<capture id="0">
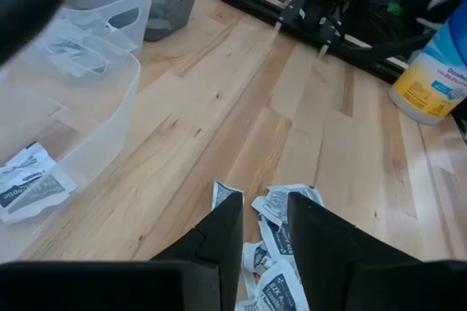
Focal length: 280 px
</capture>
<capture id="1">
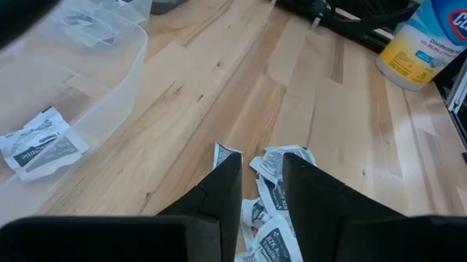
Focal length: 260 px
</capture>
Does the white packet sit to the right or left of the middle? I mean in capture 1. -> Left.
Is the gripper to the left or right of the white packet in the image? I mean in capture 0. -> Right.
